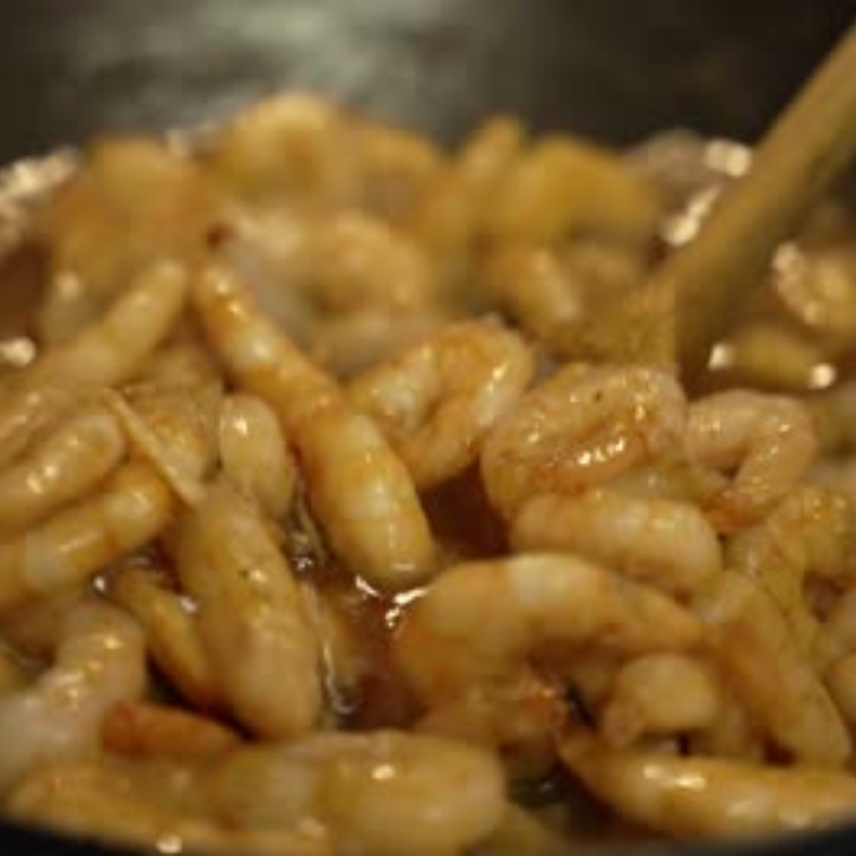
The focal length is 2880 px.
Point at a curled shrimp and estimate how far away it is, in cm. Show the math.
Location: (322, 442)
Edge pixels: (205, 273), (419, 582)
Size in the image = √((419 − 205)² + (582 − 273)²) = 376 px
True size ≈ 5.8 cm
Depth = focal length × true size ÷ size in the image = 2880 × 5.8 ÷ 376 = 44.4 cm
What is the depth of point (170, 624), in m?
0.43
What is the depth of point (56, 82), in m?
0.59
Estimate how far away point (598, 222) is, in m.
0.57
